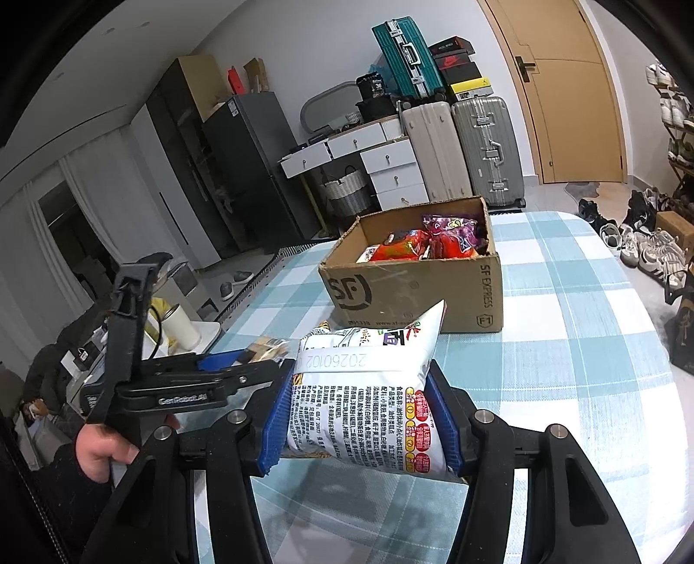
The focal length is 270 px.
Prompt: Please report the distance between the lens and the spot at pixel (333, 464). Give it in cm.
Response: 23.4 centimetres.

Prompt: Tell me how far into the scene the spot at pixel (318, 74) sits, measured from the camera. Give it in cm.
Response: 183.2 centimetres.

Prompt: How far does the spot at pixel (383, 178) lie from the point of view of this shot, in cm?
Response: 192.4 centimetres.

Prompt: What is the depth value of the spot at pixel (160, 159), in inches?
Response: 86.2 inches.

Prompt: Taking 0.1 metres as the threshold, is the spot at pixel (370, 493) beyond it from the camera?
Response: Yes.

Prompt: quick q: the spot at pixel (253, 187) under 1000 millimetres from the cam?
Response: No.

